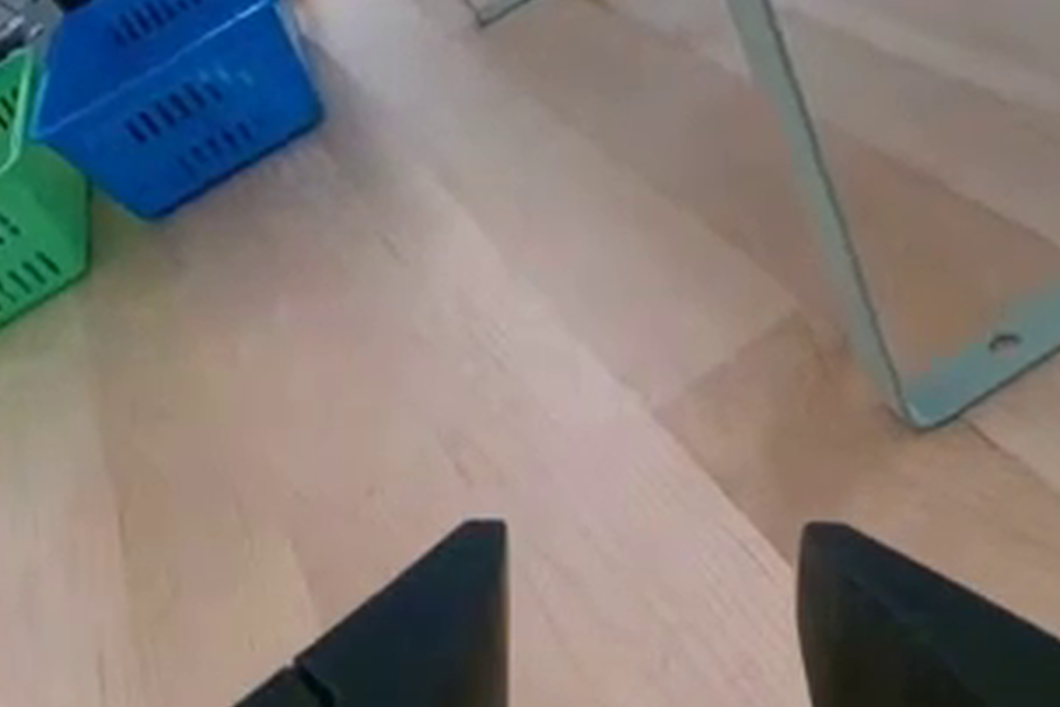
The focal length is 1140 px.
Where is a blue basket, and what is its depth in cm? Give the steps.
Position in the image: (173, 92)
Edges: (54, 150), (289, 11)
Span in pixels = √((289 - 54)² + (150 - 11)²) = 273 px
True span ≈ 10.6 cm
Depth = focal length × true span / span in pixels = 1140 × 10.6 / 273 = 44.3 cm
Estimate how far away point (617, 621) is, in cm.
23.5
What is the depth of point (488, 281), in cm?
34.3
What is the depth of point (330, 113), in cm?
48.2
